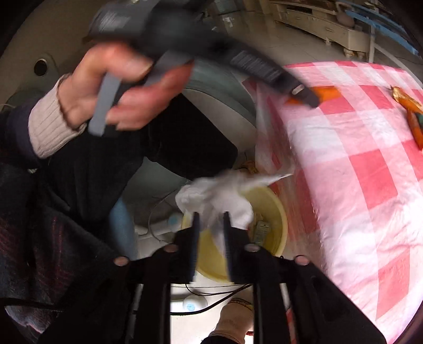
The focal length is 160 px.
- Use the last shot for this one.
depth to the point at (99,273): 5.4 centimeters
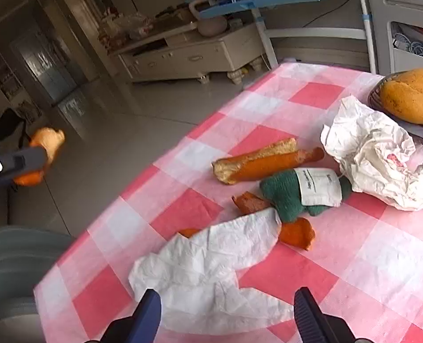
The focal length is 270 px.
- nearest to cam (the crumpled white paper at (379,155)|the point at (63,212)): The crumpled white paper at (379,155)
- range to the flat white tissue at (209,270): 18.9 centimeters
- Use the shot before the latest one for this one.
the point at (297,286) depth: 5.8 centimeters
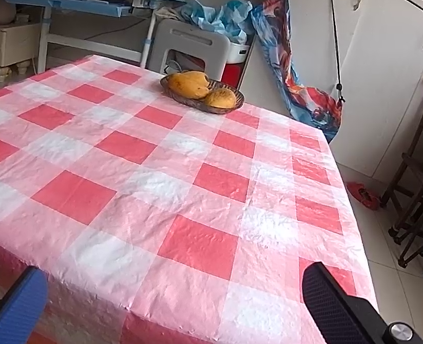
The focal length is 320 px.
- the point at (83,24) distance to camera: 149.0 centimeters
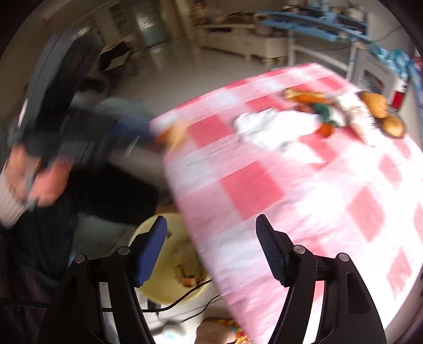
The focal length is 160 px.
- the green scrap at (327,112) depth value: 17.4 centimeters
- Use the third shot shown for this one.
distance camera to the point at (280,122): 59.0 centimeters
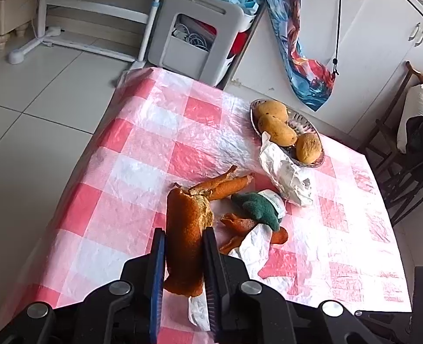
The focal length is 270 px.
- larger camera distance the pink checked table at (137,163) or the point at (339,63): The point at (339,63)
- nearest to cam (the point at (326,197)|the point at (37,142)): The point at (326,197)
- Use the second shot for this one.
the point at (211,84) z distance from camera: 170.1 centimeters
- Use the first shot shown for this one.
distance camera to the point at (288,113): 15.2 centimeters
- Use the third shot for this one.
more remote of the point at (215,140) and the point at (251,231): The point at (215,140)
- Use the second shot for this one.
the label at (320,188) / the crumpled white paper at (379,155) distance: 4.9 centimeters
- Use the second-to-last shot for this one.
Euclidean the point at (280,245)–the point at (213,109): 23.6 centimeters
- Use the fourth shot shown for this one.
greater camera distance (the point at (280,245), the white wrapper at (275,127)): The white wrapper at (275,127)
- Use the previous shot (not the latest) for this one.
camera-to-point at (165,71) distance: 160.3 centimeters
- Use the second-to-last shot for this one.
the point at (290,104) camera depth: 23.5 centimeters
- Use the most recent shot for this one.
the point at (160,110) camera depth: 36.5 centimeters
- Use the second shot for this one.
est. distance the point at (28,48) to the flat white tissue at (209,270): 493.3 centimeters
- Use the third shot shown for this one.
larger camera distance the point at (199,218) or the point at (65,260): The point at (199,218)
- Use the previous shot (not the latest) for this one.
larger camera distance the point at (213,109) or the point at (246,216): The point at (213,109)
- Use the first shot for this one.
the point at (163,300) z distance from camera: 4.8 centimeters
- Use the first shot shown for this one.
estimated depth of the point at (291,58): 88.2 centimeters
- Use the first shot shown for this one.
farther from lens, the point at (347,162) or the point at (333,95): The point at (333,95)
